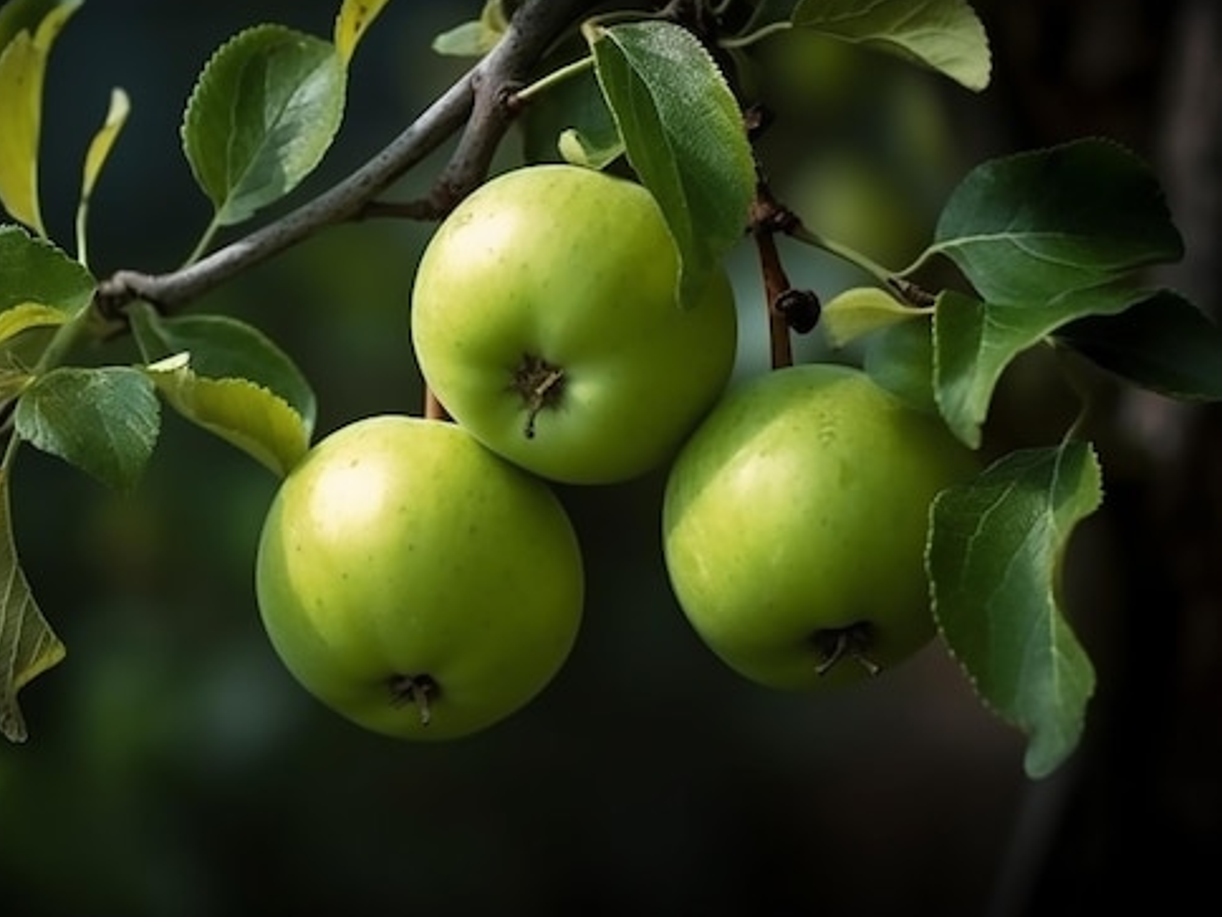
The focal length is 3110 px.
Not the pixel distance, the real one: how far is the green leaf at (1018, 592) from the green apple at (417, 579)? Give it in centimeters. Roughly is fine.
roughly 13 centimeters
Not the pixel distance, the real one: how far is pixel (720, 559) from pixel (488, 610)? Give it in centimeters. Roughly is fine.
roughly 5 centimeters
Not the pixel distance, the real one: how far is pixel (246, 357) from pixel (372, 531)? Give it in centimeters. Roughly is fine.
roughly 7 centimeters
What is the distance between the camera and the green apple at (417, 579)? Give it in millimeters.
Roughly 670 millimeters.
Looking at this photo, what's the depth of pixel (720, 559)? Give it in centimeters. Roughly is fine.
It's about 67 centimeters away.
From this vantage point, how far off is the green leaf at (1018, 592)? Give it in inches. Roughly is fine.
Its depth is about 25 inches.
